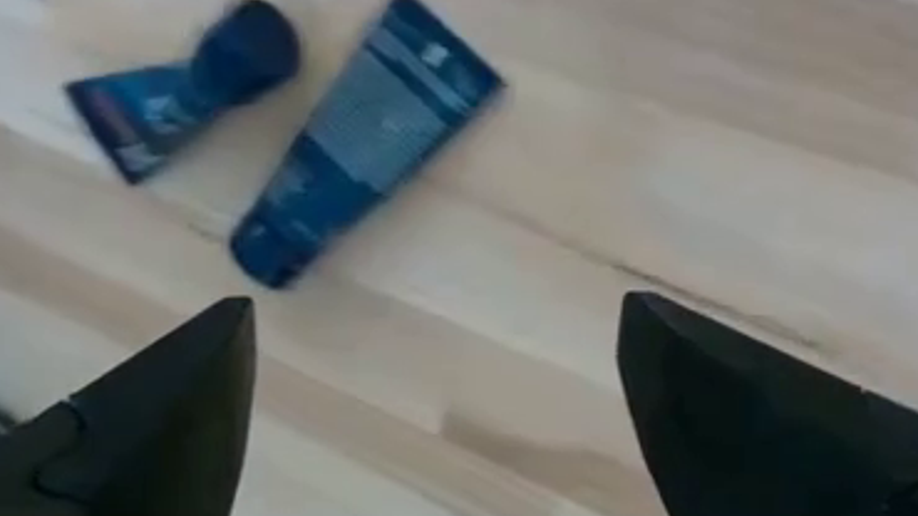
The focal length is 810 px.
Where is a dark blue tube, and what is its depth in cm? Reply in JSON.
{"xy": [413, 90], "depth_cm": 25.3}
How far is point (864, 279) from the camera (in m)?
0.22
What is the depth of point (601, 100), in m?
0.24
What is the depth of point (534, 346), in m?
0.27
